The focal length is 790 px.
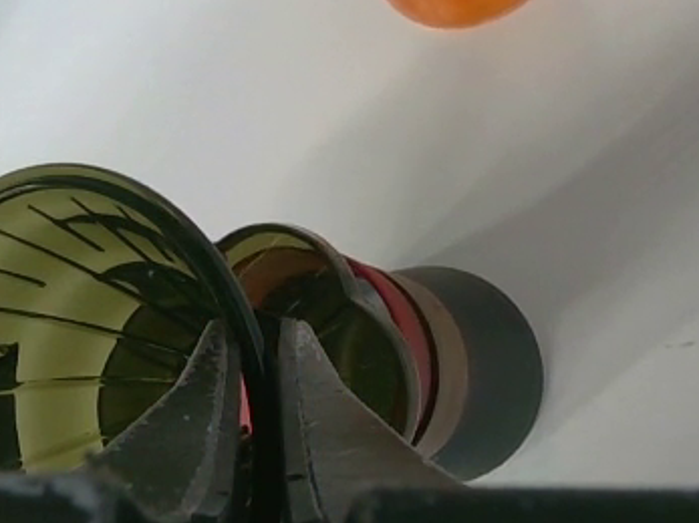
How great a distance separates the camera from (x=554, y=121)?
1.105 feet

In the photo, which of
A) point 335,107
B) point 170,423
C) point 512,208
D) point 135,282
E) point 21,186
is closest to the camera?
point 170,423

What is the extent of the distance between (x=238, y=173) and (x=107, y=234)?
23.7 centimetres

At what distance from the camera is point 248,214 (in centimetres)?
39.4

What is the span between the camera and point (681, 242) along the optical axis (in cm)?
31.0

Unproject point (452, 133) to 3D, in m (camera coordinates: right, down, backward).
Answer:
(0.045, -0.057, -0.355)

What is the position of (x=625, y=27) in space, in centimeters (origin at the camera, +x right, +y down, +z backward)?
(11.2, -9.6, -33.0)

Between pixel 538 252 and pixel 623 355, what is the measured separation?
0.052 m

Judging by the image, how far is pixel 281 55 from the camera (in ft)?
1.311

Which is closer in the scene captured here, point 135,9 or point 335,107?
point 335,107

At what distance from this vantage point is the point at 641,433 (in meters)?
0.306

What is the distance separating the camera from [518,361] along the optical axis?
31.4 cm

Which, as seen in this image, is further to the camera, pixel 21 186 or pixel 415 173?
pixel 415 173

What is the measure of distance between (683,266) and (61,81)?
0.357 metres

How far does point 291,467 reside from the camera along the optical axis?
3.24 inches

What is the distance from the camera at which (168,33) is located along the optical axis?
0.434m

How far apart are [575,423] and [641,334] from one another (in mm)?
42

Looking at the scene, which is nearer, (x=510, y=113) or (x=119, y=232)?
(x=119, y=232)

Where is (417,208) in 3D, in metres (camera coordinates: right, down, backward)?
(0.030, -0.024, -0.357)

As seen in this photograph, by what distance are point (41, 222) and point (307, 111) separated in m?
0.238

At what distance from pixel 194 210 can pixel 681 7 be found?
241 mm

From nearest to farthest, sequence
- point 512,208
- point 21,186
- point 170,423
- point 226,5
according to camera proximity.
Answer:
point 170,423, point 21,186, point 512,208, point 226,5

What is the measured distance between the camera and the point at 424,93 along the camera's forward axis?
1.193ft
